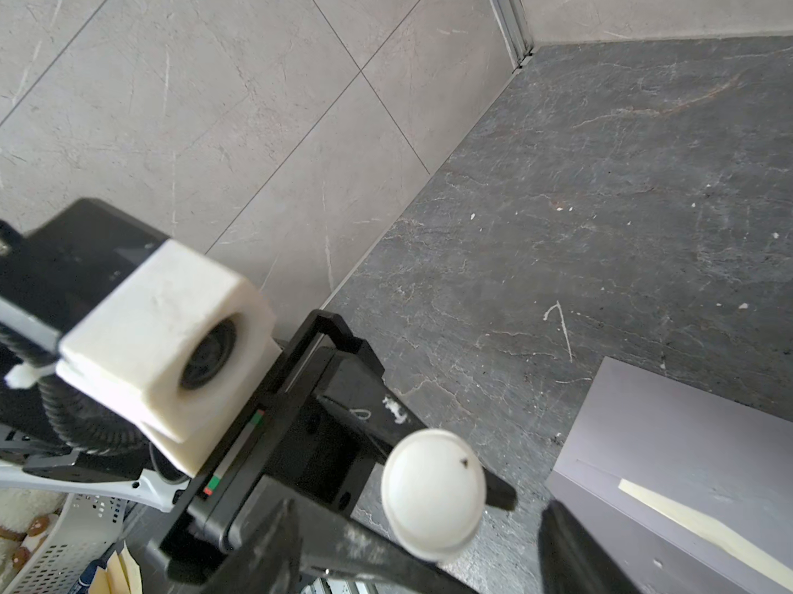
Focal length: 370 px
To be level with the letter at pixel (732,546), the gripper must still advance 9 centimetres.
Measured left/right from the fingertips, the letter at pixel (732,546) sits 21 centimetres right.
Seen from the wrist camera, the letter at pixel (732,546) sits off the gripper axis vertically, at 16 centimetres down.
